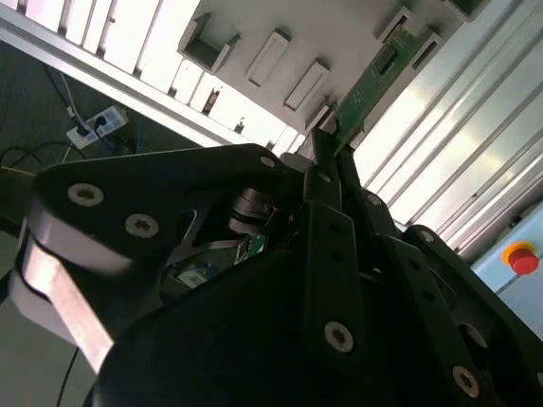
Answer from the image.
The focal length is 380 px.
To switch this shot from landscape to portrait, suppose you rotate it a quarter turn to the right, clockwise. Would the socket then sit below or above the red button seen at 523,260?
a. above
b. below
a.
Is the x-value of the red button seen at 523,260 larger than that of the socket in the image?
a. no
b. yes
b.
If the camera focused exactly on the socket, would the red button seen at 523,260 be blurred because it lies behind the focus or in front of the focus?
a. in front of the focus
b. behind the focus
a.
If both were identical tools, which would look smaller to this wrist camera, the socket or the red button seen at 523,260?
a. the red button
b. the socket
b.
